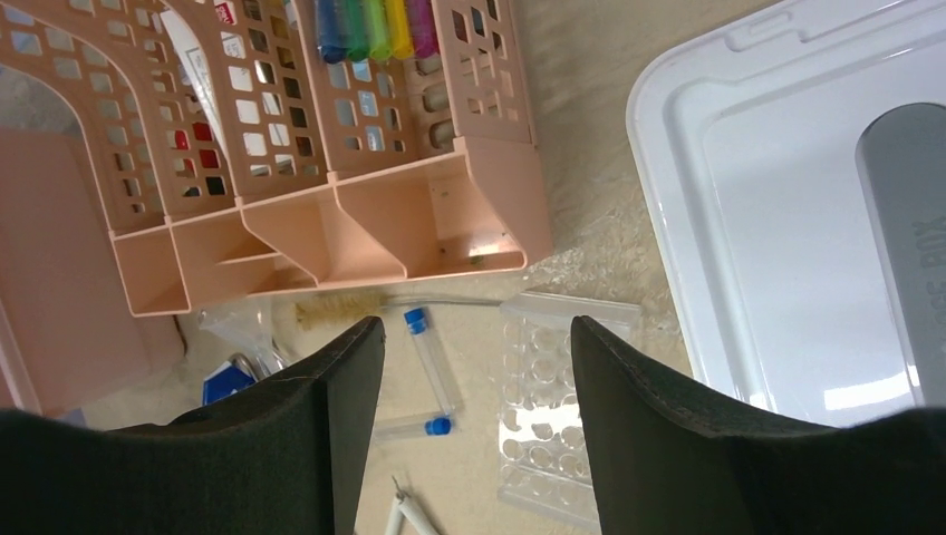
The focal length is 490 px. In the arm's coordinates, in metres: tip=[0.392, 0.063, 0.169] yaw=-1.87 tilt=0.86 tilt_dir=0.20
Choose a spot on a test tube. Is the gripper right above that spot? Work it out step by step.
Test tube: at (418, 36)
Spot straight below the gripper: (607, 262)
Gap right in the picture: about -0.091 m
Gap up in the picture: about 0.124 m
Picture right, in the arm's axes = (cos(yaw), sin(yaw)) = (cos(-1.87), sin(-1.87)) = (-0.295, -0.956)
Picture up, in the arm's axes = (-sin(yaw), cos(yaw)) = (0.956, -0.295)
Move = gap right * picture right + gap up * picture up = -0.091 * (-0.295, -0.956) + 0.124 * (0.956, -0.295) = (0.145, 0.050) m
Target = tip + move = (0.392, 0.063) + (0.145, 0.050) = (0.537, 0.113) m
Distance to move = sqrt(0.145^2 + 0.050^2) = 0.153 m
Lined up (within 0.02 m)? 0.153 >= 0.02, so no
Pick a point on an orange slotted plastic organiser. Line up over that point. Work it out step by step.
Orange slotted plastic organiser: at (366, 183)
Spot straight below the gripper: (607, 262)
Gap right in the picture: about -0.108 m
Gap up in the picture: about 0.045 m
Picture right, in the arm's axes = (cos(yaw), sin(yaw)) = (cos(-1.87), sin(-1.87)) = (-0.295, -0.956)
Picture up, in the arm's axes = (-sin(yaw), cos(yaw)) = (0.956, -0.295)
Move = gap right * picture right + gap up * picture up = -0.108 * (-0.295, -0.956) + 0.045 * (0.956, -0.295) = (0.075, 0.090) m
Target = tip + move = (0.392, 0.063) + (0.075, 0.090) = (0.467, 0.153) m
Distance to move = sqrt(0.075^2 + 0.090^2) = 0.117 m
Lined up before moving (within 0.02 m)? 0.117 >= 0.02, so no
